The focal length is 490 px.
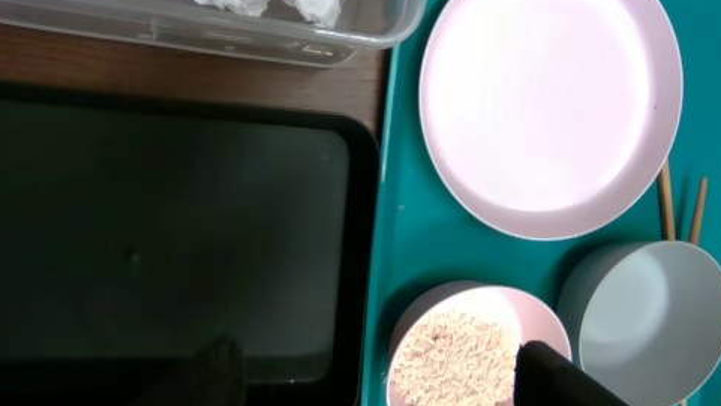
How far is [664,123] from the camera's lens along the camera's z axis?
32.3 centimetres

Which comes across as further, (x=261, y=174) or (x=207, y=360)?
(x=261, y=174)

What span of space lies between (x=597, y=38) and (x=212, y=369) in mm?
331

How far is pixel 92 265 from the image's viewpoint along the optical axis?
290 mm

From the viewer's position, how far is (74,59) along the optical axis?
0.892 ft

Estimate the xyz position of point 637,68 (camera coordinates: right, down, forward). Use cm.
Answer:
(19.3, -9.4, 32.5)

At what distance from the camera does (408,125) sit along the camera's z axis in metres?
0.308

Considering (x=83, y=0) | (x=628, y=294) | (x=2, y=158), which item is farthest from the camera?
(x=628, y=294)

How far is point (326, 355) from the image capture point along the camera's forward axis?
0.325 meters

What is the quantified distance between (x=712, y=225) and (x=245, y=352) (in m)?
0.357

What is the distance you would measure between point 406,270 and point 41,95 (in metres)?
0.234

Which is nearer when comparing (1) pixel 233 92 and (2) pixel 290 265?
(1) pixel 233 92

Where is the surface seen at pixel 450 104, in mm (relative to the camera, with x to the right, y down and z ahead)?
(57, -63, 306)

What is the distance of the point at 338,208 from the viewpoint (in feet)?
1.019

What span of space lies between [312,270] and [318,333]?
0.043 metres

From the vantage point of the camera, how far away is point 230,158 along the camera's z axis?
11.58 inches

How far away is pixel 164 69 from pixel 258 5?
6.7 cm

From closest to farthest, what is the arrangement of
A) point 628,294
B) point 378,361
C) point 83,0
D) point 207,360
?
point 207,360
point 83,0
point 378,361
point 628,294

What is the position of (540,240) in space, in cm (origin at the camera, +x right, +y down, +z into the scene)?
(11.9, 2.5, 31.7)

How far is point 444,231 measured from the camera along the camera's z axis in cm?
32.4

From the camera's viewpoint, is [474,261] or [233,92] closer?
[233,92]

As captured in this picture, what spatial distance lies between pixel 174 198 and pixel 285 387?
0.140 m

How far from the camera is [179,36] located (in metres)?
0.275
